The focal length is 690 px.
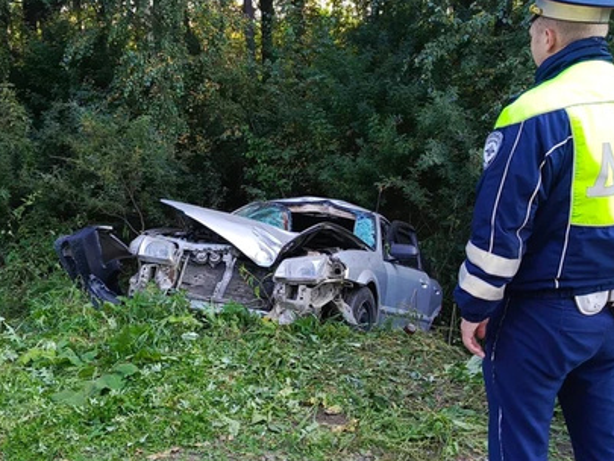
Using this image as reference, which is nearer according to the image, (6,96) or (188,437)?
(188,437)

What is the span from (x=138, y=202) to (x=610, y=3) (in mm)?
7556

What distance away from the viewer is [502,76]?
968 centimetres

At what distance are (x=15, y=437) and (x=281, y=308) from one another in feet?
7.69

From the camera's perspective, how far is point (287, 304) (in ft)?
18.0

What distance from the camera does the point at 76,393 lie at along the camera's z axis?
4079 mm

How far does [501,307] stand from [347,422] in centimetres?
184

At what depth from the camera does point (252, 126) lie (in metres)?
11.4

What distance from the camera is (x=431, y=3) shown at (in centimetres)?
1024

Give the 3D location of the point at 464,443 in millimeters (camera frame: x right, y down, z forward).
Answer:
(842, 1140, 3805)

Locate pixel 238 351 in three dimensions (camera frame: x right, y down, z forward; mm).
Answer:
(-479, 837, 4845)

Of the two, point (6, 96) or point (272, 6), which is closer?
point (6, 96)

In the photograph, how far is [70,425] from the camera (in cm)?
376

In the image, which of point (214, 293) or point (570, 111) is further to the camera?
point (214, 293)

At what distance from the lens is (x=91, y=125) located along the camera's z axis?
9.00 m

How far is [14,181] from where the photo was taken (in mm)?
9108

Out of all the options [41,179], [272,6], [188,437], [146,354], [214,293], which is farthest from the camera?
[272,6]

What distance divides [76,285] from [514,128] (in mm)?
5060

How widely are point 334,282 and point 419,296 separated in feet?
6.86

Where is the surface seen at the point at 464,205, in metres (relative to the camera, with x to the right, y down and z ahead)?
(2.27, -0.37, 10.10)

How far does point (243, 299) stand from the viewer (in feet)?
18.9

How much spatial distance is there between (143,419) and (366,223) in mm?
3812

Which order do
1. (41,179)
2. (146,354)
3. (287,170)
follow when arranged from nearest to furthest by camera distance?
(146,354), (41,179), (287,170)
